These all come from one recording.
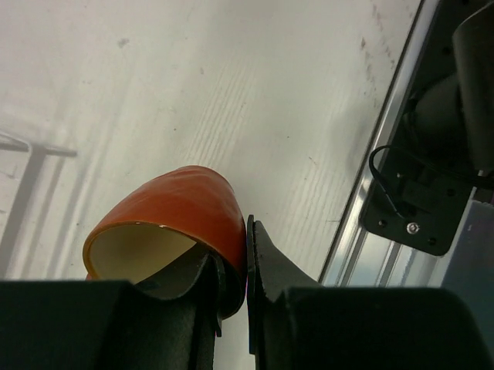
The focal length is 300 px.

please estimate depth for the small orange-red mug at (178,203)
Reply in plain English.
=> Close to 12.0 cm.
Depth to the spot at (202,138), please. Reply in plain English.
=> 24.8 cm from the camera.
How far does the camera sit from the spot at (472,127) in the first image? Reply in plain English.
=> That's 12.9 cm.
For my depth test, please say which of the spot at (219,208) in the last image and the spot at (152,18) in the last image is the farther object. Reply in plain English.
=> The spot at (152,18) in the last image lies farther out.
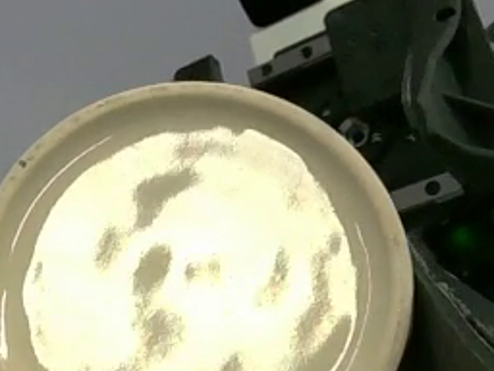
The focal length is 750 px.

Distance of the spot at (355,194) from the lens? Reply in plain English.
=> 13.2 cm or so.
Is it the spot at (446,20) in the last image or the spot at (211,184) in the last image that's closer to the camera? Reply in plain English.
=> The spot at (211,184) in the last image, I think.
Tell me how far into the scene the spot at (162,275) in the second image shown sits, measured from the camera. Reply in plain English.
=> Its depth is about 12.6 cm.
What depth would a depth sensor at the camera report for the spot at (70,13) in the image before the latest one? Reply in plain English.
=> 24.7 cm or so.
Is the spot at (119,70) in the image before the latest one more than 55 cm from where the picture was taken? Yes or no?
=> no
